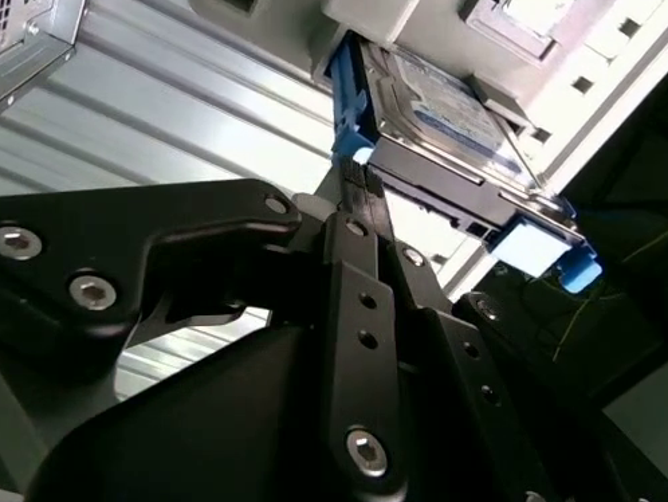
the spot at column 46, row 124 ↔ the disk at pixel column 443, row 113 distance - 26.4 cm
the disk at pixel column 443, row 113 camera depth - 24.4 cm
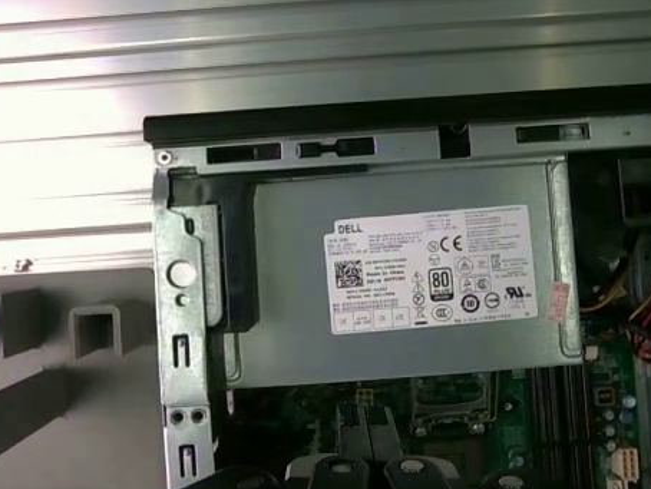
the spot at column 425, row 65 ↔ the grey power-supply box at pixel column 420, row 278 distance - 21.0 cm
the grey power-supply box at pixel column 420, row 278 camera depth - 21.3 cm
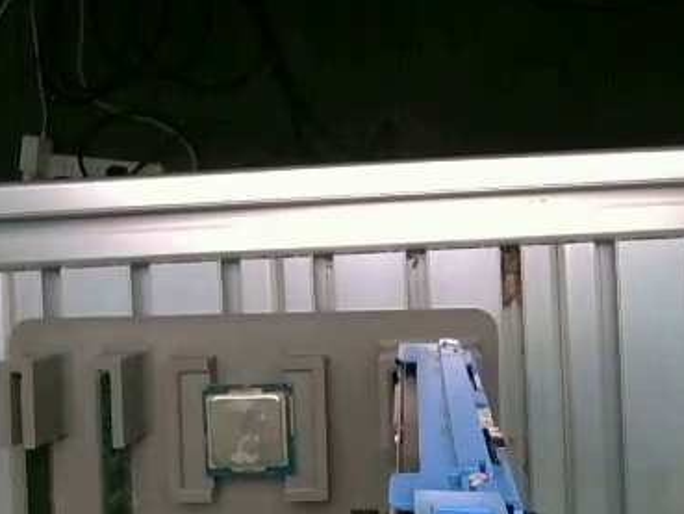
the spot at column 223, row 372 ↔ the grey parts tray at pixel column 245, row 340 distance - 1.6 cm
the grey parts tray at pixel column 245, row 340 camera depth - 31.3 cm
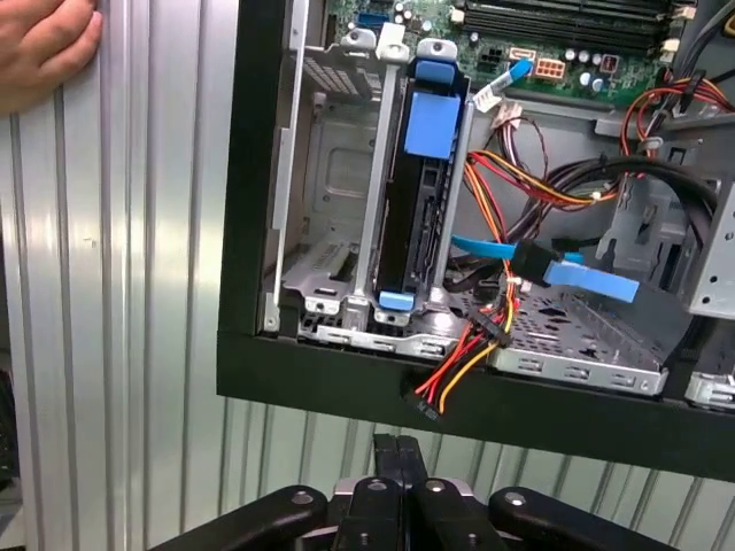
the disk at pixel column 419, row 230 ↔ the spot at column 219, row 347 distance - 11.2 cm
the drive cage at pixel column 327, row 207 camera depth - 36.7 cm
